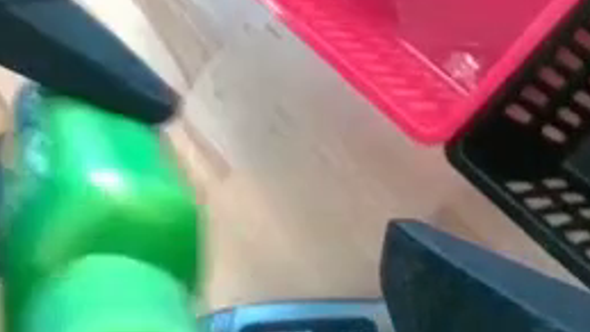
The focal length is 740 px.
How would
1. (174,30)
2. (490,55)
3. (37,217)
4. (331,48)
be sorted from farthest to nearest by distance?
(174,30) > (490,55) > (331,48) > (37,217)

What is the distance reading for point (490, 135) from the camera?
0.24 metres

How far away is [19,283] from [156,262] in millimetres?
18

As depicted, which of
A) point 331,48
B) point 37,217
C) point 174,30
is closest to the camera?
point 37,217

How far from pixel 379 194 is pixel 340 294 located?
43mm

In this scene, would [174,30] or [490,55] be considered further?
[174,30]

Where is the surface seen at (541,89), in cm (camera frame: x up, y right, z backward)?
(2.3, 7.0, -24.1)

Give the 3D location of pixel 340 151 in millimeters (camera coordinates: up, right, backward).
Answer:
(6, 17, -317)

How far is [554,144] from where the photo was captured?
26.4cm

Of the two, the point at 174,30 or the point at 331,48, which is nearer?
the point at 331,48

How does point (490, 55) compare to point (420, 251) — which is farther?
point (490, 55)

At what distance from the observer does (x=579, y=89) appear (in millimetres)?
252

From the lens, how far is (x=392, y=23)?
307mm

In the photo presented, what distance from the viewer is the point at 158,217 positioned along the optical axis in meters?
0.10

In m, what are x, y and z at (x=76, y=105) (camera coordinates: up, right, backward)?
(0.011, -0.038, -0.126)

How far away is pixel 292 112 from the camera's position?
0.33m

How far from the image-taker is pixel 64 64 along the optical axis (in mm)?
125

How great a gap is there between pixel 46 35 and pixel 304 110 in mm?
210

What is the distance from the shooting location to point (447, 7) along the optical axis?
298mm

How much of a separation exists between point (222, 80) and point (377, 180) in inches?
3.62

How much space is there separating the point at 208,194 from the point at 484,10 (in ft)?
0.46

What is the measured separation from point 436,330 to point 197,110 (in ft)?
0.89

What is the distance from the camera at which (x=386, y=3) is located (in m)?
0.31
